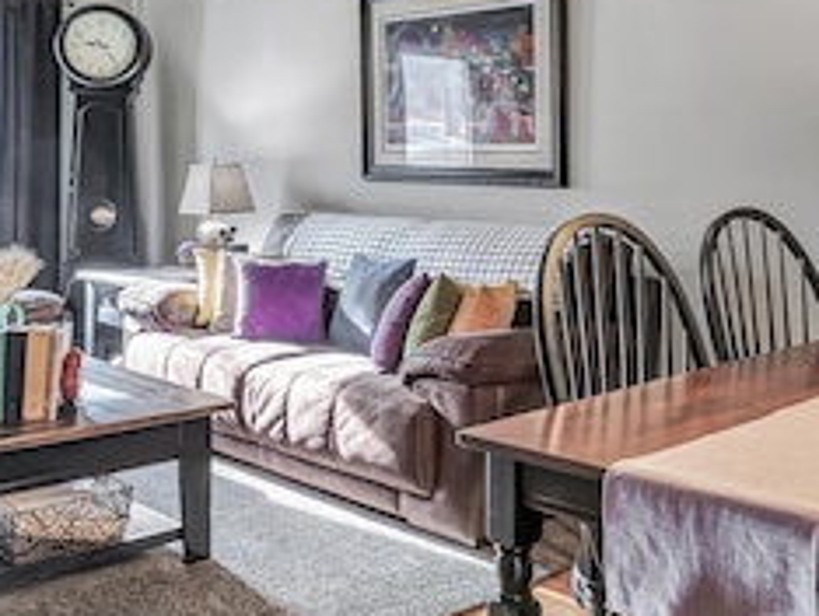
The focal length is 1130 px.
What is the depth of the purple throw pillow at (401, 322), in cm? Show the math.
Edges: (418, 274), (382, 371)
True size ~ 36.6 cm
Apparent size = sqrt((418 - 382)**2 + (371 - 274)**2) = 103 px
Depth = focal length * true size / apparent size = 1130 * 36.6 / 103 = 401.5 cm
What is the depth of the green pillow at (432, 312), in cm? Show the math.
Edges: (446, 275), (411, 355)
True size ~ 30.3 cm
Apparent size = sqrt((446 - 411)**2 + (355 - 275)**2) = 87 px
Depth = focal length * true size / apparent size = 1130 * 30.3 / 87 = 393.6 cm
